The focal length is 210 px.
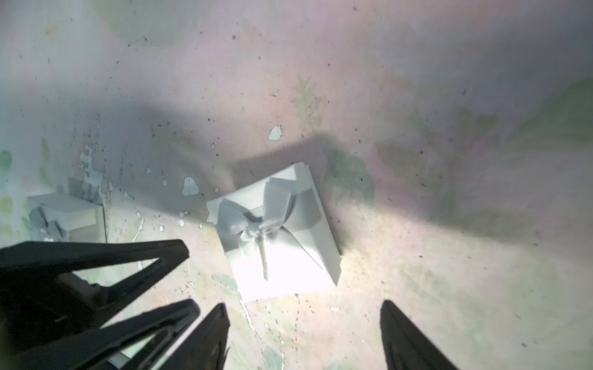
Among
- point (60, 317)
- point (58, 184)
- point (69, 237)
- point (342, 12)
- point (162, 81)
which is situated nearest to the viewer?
point (60, 317)

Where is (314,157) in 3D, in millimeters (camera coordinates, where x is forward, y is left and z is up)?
(149, -11, 23)

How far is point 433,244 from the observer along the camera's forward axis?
0.435 ft

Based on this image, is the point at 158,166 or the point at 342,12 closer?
the point at 342,12

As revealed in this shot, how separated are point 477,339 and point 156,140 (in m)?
0.293

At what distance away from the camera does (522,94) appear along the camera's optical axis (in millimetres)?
107

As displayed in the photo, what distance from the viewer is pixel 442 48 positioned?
115 millimetres

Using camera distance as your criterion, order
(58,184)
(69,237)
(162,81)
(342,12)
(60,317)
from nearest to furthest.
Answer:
1. (60,317)
2. (342,12)
3. (162,81)
4. (69,237)
5. (58,184)

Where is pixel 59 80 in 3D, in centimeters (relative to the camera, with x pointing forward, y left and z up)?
(23.7, 27.2, 11.8)

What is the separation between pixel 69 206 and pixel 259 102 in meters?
0.251

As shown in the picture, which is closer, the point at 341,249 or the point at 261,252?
the point at 261,252

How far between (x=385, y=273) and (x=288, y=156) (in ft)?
0.339

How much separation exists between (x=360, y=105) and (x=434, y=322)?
14.4 cm

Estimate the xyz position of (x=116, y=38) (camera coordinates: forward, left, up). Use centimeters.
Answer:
(19.6, 17.2, 13.4)

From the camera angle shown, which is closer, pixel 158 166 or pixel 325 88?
pixel 325 88

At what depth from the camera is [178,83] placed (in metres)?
0.180

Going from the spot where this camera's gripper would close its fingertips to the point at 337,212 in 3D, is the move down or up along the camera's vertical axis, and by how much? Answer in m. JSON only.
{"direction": "up", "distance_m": 0.037}

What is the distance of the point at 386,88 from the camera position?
127 millimetres

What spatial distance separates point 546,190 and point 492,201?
0.023 m

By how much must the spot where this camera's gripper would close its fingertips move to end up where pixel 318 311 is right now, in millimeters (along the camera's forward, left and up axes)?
(74, -15, -41)

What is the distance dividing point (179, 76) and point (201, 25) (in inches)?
1.67

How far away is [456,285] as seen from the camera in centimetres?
13.2

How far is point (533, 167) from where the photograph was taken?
0.110m

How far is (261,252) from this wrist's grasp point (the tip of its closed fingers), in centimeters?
4.7

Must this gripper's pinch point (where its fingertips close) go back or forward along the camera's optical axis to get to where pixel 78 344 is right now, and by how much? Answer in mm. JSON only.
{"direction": "back", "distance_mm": 18}

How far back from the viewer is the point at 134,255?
0.412 feet

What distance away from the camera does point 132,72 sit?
196 mm
